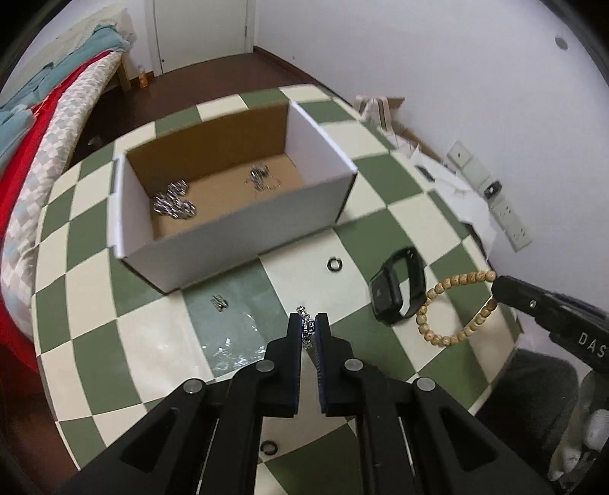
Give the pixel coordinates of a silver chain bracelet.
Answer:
(307,328)

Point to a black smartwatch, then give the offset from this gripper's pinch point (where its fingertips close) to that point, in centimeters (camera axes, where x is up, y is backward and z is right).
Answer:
(398, 288), offset (1.2, -3.7, 7.0)

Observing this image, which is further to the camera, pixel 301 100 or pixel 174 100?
pixel 174 100

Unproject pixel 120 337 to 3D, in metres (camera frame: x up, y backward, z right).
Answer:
(-0.068, -0.147, -0.161)

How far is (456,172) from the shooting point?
67.3 centimetres

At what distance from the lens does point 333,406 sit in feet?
0.219

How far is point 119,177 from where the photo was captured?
0.437 feet

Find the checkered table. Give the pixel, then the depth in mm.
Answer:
[152,354], 148 mm

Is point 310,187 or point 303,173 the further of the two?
point 303,173

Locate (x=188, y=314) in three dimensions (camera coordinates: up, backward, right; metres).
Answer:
(-0.045, -0.168, -0.094)

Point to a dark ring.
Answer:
(336, 264)

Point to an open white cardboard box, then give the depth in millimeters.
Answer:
(236, 229), 150 millimeters

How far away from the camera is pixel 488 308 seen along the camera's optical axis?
5.29 inches

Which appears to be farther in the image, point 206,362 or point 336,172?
point 336,172

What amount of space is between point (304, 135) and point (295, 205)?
0.089 m

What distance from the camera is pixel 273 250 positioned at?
202 mm

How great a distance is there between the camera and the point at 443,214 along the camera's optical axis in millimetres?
254

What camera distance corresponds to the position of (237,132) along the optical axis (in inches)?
7.92

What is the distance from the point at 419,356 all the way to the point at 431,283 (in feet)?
0.240

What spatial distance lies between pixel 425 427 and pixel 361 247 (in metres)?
0.177

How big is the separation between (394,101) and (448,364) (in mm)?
829

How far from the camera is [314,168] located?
20.9 centimetres
